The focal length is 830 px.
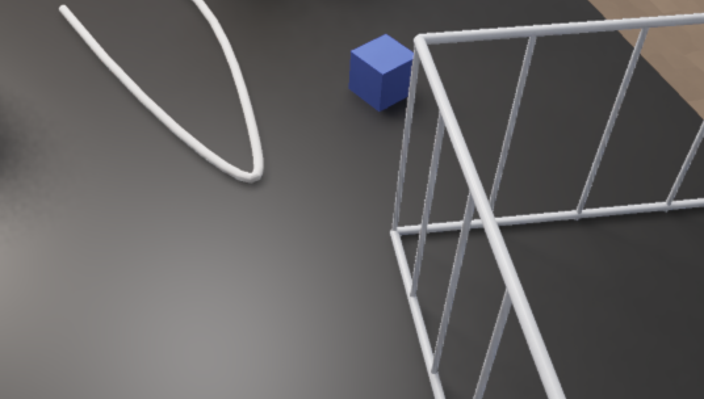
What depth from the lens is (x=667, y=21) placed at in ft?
1.29

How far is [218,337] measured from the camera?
418 millimetres

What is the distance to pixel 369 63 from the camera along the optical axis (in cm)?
53.2

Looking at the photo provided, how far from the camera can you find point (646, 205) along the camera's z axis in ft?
1.61

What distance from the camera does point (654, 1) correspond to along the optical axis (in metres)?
1.95

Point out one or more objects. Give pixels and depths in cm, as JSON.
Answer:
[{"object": "cube", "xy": [381, 72], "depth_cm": 52.6}]

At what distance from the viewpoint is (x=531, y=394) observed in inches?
15.96

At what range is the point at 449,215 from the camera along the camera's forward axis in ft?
1.59

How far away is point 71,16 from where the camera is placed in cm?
59.8
